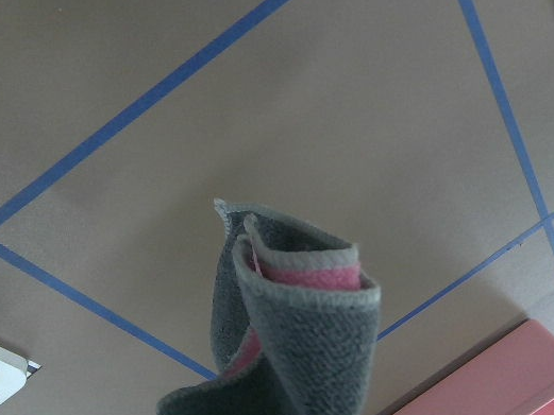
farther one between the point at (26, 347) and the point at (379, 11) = point at (26, 347)
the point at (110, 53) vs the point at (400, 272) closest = point at (110, 53)
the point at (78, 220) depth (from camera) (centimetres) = 37.9
